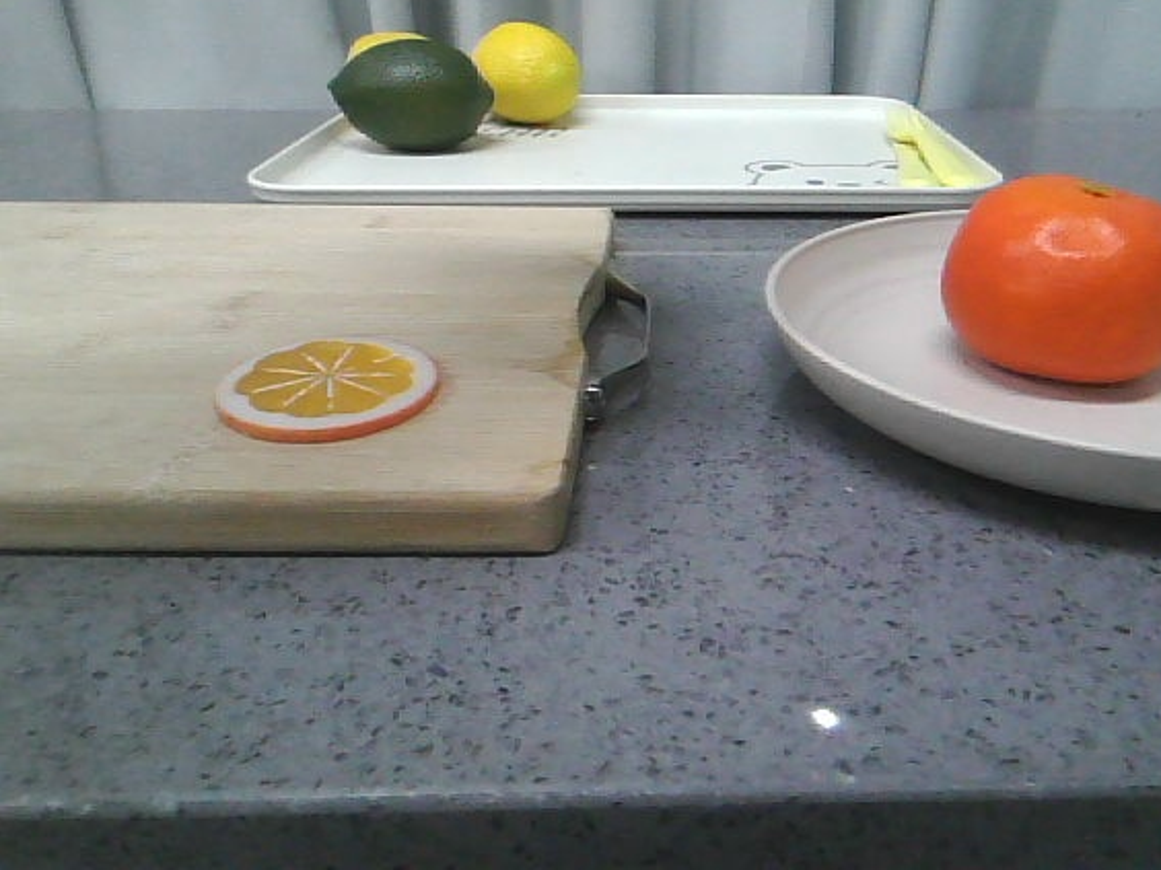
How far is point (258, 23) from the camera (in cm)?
72.5
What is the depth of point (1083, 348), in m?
0.282
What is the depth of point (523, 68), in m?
0.645
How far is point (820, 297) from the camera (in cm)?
35.5
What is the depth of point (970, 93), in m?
0.765
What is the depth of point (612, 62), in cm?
74.2
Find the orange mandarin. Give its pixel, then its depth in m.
(1054, 276), 0.280 m
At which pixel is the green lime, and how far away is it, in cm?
(408, 95), 57.3 cm
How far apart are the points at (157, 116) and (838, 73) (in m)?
0.518
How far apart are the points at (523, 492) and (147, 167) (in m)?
0.688
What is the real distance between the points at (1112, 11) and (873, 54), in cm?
19.6
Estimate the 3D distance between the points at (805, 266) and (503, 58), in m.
0.371
